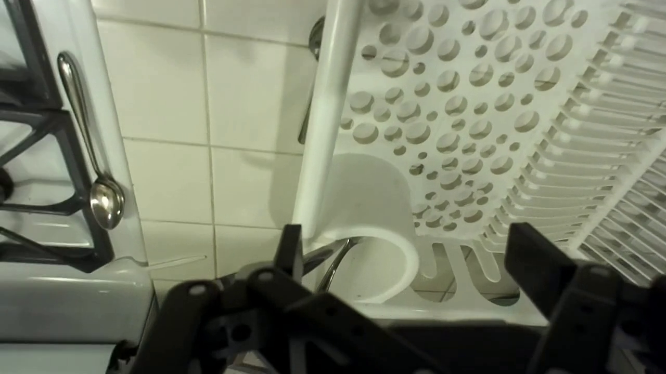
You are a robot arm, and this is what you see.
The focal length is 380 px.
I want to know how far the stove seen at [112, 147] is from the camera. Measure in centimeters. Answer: Somewhere near 38 cm.
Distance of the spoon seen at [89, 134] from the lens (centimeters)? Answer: Depth: 37 cm.
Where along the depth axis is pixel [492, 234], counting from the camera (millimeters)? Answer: The depth is 463 mm.
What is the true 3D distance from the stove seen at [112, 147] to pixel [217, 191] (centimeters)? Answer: roughly 11 cm
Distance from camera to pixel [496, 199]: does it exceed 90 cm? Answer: Nope.
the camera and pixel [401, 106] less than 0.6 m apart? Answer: Yep.
